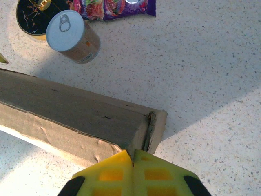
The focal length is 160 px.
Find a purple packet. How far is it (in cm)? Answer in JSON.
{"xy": [114, 9], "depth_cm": 29.6}
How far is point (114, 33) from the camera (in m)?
0.315
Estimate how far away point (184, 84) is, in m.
0.266
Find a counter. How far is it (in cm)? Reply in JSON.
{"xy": [204, 61], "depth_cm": 26.4}
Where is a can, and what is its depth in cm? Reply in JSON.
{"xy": [73, 36], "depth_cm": 26.5}
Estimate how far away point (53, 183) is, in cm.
29.9
